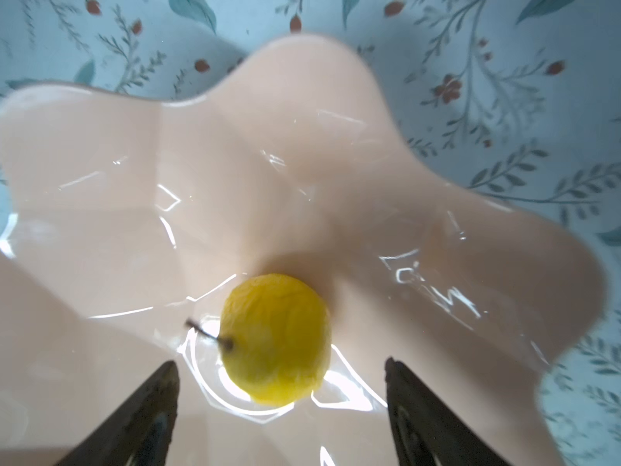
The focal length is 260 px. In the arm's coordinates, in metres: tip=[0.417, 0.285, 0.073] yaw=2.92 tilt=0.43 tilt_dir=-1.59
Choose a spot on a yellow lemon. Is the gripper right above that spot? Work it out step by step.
Yellow lemon: pixel (275, 338)
Spot straight below the gripper: (283, 364)
Offset right in the picture ≈ -0.003 m
Offset up in the picture ≈ 0.009 m
Picture right, in the arm's axes = (cos(yaw), sin(yaw)) = (cos(2.92), sin(2.92)) = (-0.976, 0.220)
Picture up, in the arm's axes = (-sin(yaw), cos(yaw)) = (-0.220, -0.976)
Move = offset right * picture right + offset up * picture up = -0.003 * (-0.976, 0.220) + 0.009 * (-0.220, -0.976) = (0.001, -0.009) m
Goal = tip + move = (0.417, 0.285) + (0.001, -0.009) = (0.418, 0.276) m
Length of the move = sqrt(0.001^2 + (-0.009)^2) = 0.009 m
Lined up (within 0.02 m)? 0.009 < 0.02, so yes
